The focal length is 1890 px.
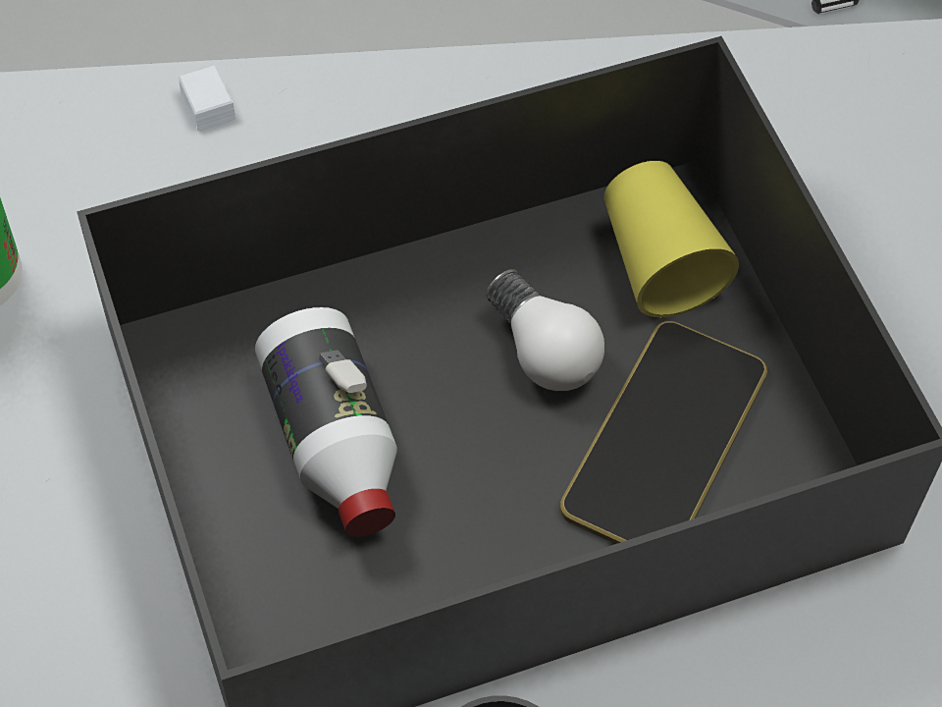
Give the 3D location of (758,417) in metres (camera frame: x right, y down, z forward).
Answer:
(0.174, 0.039, 1.144)

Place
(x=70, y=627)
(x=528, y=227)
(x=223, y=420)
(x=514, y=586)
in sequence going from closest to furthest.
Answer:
1. (x=514, y=586)
2. (x=70, y=627)
3. (x=223, y=420)
4. (x=528, y=227)

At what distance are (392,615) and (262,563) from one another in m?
0.08

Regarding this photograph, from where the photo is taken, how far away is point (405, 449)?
1129 millimetres

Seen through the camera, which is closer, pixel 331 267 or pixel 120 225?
pixel 120 225

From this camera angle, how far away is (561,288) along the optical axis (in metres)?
1.19

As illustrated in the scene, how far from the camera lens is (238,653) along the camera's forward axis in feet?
3.48

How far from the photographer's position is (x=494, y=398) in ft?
3.77

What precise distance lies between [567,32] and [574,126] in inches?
45.48

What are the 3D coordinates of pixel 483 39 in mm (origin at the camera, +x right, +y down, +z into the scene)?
(15, -379, 2287)

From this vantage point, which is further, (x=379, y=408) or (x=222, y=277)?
(x=222, y=277)

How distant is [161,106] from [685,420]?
41.7cm

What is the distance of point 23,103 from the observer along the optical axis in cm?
126.8

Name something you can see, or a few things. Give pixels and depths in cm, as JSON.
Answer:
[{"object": "USB stick", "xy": [342, 371], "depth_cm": 107.5}, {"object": "block", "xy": [206, 97], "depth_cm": 124.9}]

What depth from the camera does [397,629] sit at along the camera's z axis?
0.95m

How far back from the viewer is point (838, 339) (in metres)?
1.10

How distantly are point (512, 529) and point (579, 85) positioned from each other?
0.880 ft

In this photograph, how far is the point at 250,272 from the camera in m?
1.18
